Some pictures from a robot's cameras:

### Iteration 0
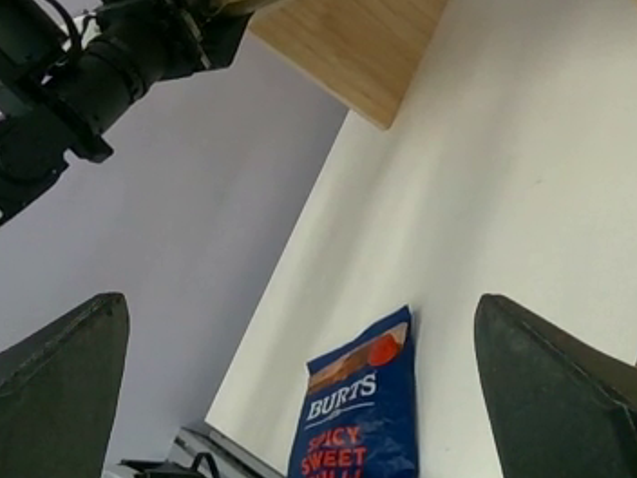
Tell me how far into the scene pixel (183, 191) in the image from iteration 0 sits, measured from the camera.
852 millimeters
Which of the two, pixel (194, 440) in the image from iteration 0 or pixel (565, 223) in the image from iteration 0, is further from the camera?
Pixel (194, 440) in the image from iteration 0

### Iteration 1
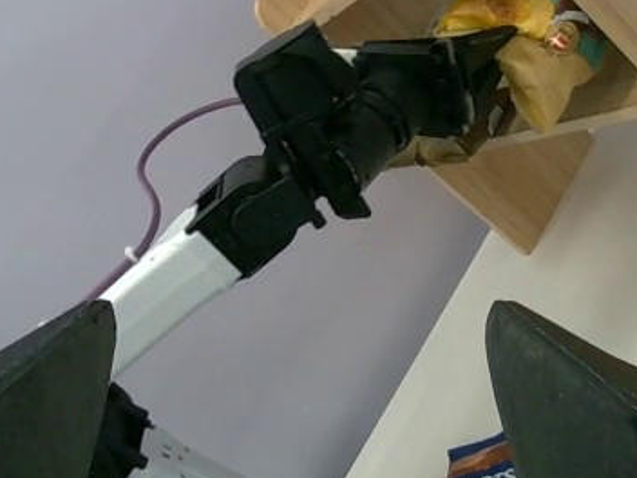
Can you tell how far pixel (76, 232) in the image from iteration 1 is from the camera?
875 millimeters
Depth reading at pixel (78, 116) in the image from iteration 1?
876 millimeters

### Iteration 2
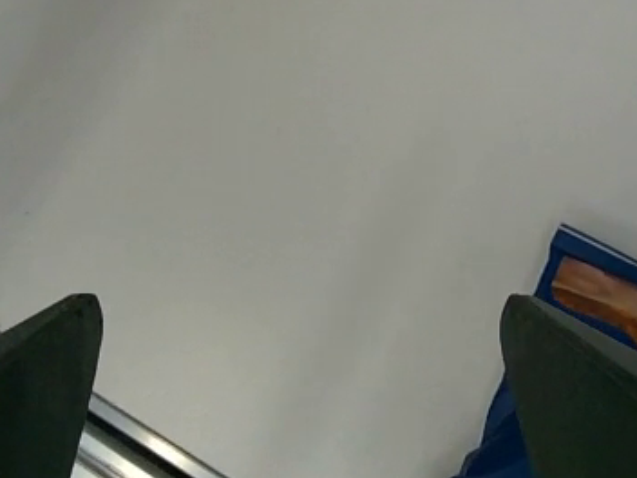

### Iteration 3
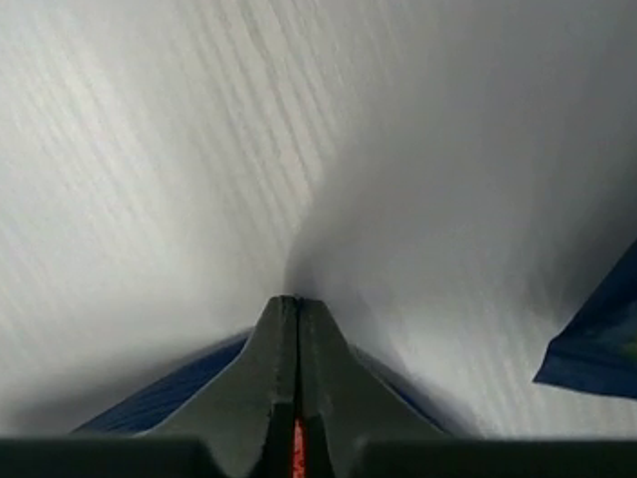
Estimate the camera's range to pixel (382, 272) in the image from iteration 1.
1037 millimeters

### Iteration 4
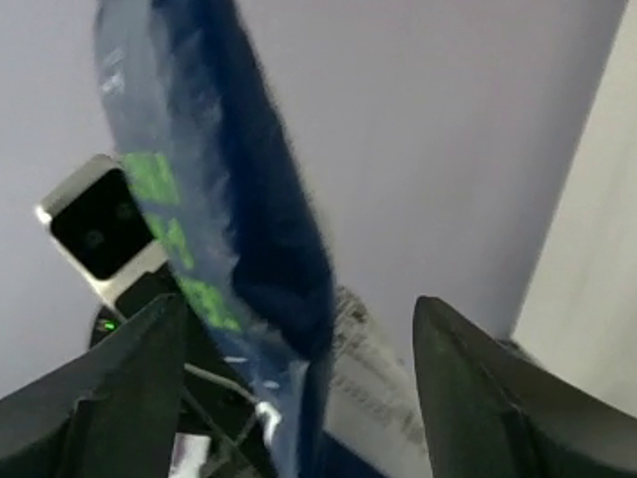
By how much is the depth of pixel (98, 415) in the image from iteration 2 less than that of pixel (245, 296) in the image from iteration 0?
437 millimeters
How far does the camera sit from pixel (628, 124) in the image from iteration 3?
114 millimeters
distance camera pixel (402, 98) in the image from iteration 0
810 millimeters
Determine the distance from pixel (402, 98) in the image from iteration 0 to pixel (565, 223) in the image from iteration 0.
340 millimeters
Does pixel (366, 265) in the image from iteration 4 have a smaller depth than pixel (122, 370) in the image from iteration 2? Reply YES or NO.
NO
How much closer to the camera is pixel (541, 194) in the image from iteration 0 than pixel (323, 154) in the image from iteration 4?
212 millimeters
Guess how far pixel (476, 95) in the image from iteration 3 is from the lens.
117 millimeters
